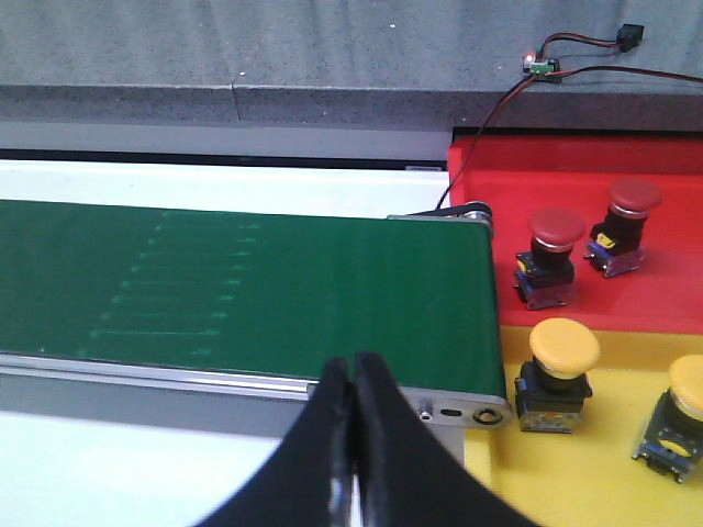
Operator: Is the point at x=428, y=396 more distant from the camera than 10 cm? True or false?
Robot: True.
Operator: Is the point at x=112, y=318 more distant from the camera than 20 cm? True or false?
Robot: True.
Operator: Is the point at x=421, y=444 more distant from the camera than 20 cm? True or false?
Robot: False.
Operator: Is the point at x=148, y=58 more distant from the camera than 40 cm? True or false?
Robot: True.
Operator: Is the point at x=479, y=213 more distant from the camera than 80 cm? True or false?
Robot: False.
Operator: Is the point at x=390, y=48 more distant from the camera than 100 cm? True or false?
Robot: False.
